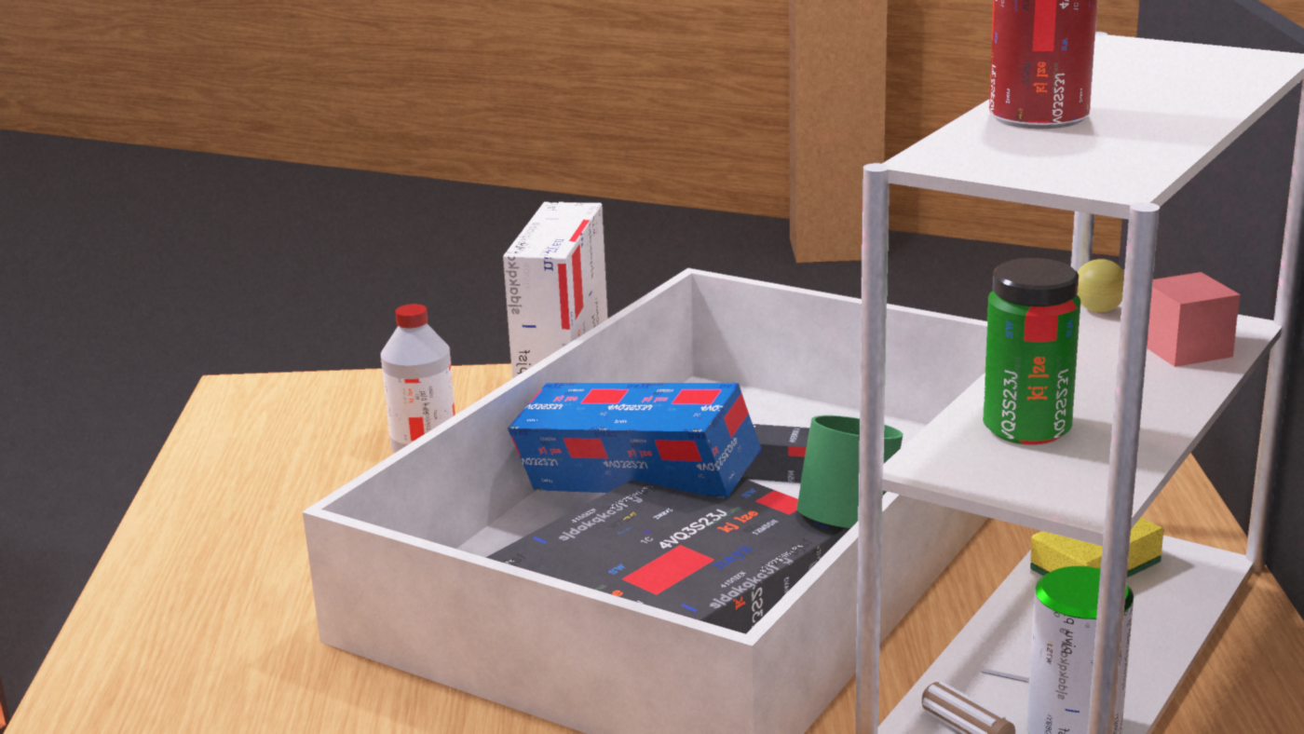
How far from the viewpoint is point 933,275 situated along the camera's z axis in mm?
4447

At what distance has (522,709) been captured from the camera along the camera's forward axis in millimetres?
1288

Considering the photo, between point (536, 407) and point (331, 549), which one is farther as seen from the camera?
point (536, 407)

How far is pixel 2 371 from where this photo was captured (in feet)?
13.42

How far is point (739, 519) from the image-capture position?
4.655ft

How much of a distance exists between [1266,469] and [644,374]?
0.62 m

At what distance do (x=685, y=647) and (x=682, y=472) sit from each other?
0.975 feet

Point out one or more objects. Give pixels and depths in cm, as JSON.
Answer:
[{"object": "hex key", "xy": [1005, 674], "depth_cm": 129.1}, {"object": "bottle", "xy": [415, 378], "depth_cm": 165.1}]

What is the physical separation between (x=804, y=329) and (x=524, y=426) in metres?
0.36

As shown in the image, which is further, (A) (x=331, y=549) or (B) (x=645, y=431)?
(B) (x=645, y=431)

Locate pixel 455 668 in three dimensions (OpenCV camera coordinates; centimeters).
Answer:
(-15.1, 23.1, 131.2)

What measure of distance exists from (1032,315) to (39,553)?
2601mm

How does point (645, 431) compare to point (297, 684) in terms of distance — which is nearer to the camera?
point (297, 684)

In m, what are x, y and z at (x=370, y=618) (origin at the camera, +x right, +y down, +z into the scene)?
(-0.222, 0.197, 1.344)

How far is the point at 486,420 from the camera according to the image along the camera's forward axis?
1.52 m

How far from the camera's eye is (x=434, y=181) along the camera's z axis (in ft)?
17.55

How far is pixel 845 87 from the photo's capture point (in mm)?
4367

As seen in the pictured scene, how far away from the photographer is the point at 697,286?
1794mm
